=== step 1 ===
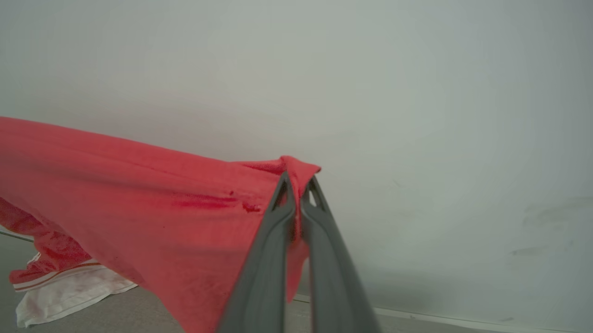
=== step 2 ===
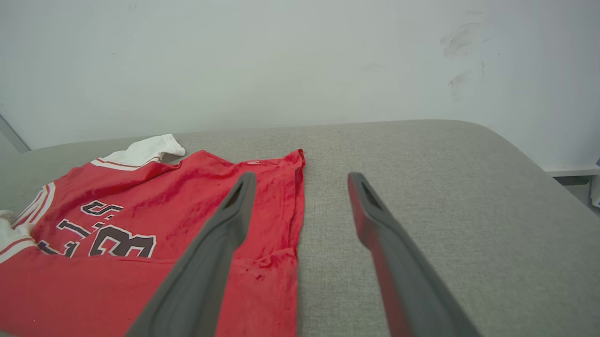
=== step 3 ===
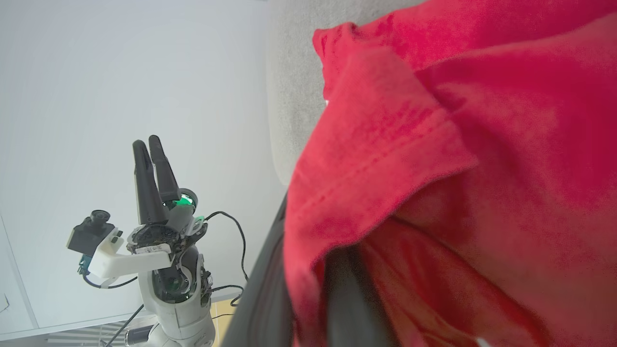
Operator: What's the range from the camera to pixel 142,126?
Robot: 24 inches
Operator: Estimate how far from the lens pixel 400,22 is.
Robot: 5 inches
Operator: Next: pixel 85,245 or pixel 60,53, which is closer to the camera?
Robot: Pixel 85,245
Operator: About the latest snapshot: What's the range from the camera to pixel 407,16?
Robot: 5 inches
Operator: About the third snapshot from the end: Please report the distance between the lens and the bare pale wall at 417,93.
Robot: 9 inches
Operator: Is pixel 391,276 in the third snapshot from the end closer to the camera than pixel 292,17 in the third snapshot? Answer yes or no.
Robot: No
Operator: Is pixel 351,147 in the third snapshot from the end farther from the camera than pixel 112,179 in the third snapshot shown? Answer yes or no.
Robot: No
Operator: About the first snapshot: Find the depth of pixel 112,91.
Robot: 11 inches
